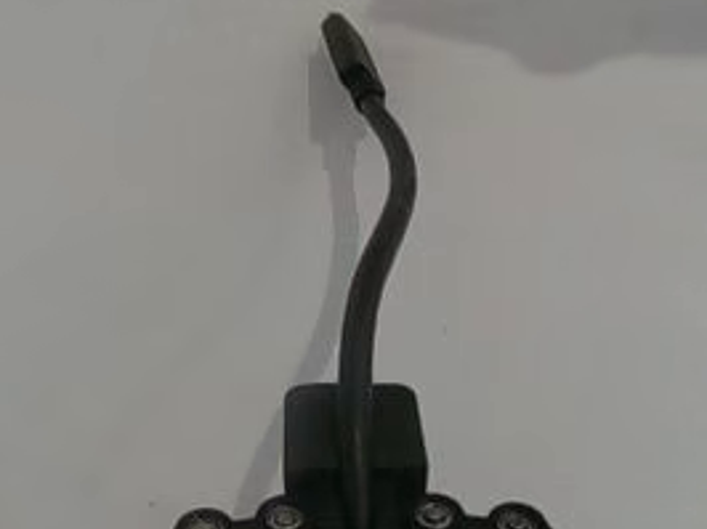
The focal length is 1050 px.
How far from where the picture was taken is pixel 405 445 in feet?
0.52

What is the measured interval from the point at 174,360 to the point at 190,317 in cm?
1.1

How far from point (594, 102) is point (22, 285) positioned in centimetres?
15.1

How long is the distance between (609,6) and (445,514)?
0.18 meters

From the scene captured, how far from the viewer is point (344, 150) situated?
270 mm

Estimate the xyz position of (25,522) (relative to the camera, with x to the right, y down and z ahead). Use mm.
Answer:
(-74, 58, 230)

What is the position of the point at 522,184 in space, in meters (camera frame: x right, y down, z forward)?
(0.041, -0.019, 0.257)

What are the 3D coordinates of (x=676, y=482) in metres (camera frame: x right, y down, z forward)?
(0.066, 0.045, 0.213)

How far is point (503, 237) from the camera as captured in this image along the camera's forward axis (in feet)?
0.82

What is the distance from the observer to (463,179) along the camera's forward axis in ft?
0.85

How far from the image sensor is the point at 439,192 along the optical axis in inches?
10.18

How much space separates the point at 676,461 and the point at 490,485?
0.126 feet

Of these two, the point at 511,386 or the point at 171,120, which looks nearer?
the point at 511,386

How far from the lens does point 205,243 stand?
0.855 ft

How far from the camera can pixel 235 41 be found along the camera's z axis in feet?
0.97

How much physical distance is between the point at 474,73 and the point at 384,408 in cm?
13.7

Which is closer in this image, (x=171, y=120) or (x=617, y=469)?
(x=617, y=469)

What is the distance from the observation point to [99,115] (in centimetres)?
28.8

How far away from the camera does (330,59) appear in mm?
287

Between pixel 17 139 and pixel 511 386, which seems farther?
pixel 17 139

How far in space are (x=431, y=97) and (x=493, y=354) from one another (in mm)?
77
